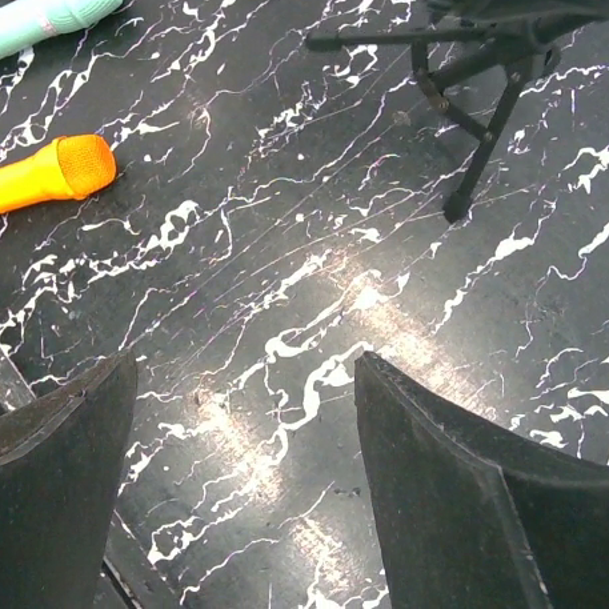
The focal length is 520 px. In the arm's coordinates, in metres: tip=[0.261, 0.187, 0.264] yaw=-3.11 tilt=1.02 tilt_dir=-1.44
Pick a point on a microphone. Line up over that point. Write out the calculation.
Microphone: pixel (71, 168)
Going straight down, the gripper lands at: (300, 369)
Offset right in the picture ≈ -0.167 m
Offset up in the picture ≈ 0.150 m
Picture right, in the arm's axes = (cos(yaw), sin(yaw)) = (cos(-3.11), sin(-3.11)) = (-1.000, -0.032)
Picture up, in the arm's axes = (-sin(yaw), cos(yaw)) = (0.032, -1.000)
Move = offset right · picture right + offset up · picture up = -0.167 · (-1.000, -0.032) + 0.150 · (0.032, -1.000) = (0.172, -0.145) m
New position = tip + move = (0.261, 0.187) + (0.172, -0.145) = (0.433, 0.042) m
Length of the move = √(0.172² + (-0.145)²) = 0.225 m
Lined up already (within 0.02 m)? 0.225 ≥ 0.02, so no
